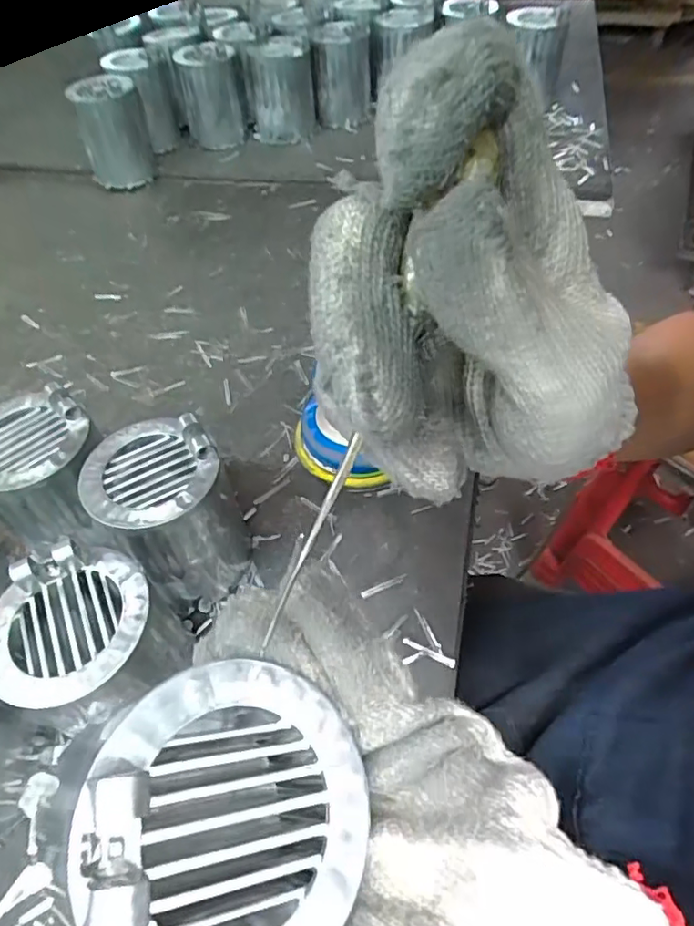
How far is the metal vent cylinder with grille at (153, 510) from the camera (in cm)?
39.8
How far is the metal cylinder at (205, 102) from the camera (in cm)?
87.5
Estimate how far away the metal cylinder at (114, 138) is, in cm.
79.2
